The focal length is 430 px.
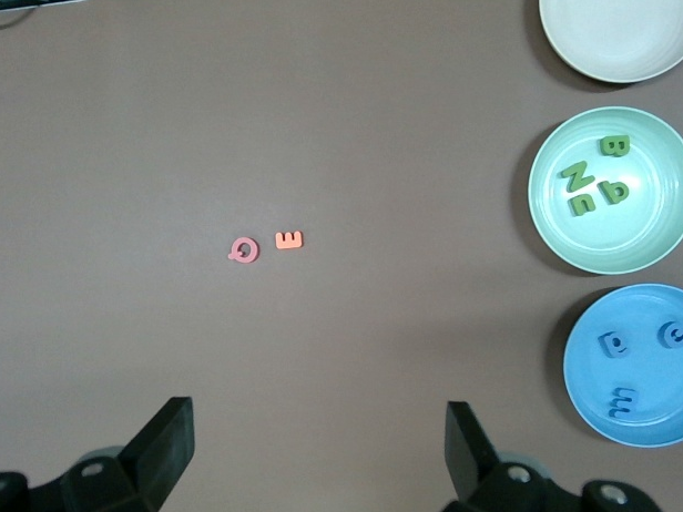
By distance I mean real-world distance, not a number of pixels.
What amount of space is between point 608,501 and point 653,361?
21.50 inches

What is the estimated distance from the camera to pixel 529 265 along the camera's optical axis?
0.534 meters

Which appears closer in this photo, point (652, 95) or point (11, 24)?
point (652, 95)

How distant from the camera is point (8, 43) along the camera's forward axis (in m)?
0.564

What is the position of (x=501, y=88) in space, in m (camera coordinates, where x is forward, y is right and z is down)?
(0.530, 0.199, -0.209)

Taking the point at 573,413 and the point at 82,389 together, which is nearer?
the point at 573,413

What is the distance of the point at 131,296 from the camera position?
1.845ft

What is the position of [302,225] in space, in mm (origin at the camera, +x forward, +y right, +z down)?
(548, -50, -39)

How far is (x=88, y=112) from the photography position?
559 mm

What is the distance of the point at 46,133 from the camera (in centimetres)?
56.3

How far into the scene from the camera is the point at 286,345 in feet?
1.815

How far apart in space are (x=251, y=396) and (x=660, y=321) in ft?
1.709

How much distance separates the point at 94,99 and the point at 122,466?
1.900ft

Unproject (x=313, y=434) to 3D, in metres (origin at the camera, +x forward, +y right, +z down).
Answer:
(0.555, -0.036, 0.232)

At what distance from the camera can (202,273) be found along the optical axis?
0.556 meters

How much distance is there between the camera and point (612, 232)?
1.713 feet

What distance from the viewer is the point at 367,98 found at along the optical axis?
53.9cm

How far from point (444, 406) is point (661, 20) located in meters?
0.543

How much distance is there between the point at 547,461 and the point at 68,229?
689 mm

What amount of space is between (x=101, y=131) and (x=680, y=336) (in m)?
0.771
